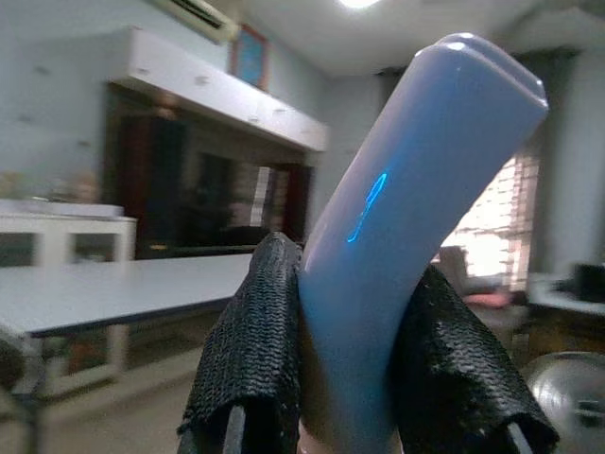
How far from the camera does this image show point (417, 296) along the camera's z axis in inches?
2.78

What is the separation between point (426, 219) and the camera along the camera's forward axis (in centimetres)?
6.7

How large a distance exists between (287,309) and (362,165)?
0.098 feet

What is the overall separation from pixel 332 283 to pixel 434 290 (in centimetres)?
1.9

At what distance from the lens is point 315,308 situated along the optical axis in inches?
2.79

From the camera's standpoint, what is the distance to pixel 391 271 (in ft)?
0.220

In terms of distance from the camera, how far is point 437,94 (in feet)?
0.215

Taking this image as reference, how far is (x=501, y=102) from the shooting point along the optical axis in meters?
0.065

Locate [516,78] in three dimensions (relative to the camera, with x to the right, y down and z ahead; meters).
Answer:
(0.037, -0.025, 0.066)

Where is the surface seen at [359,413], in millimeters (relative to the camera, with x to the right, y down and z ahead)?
(11, 37, 73)

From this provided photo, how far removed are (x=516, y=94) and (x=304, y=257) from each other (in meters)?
0.048

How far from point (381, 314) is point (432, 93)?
4.0cm

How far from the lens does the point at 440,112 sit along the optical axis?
0.215 ft

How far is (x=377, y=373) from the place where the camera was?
0.230 ft

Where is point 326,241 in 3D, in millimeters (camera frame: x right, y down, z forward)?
(4, 4, 72)

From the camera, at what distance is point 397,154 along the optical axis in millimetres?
68

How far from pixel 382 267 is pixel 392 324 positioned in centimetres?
1.1

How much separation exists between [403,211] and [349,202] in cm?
1.0
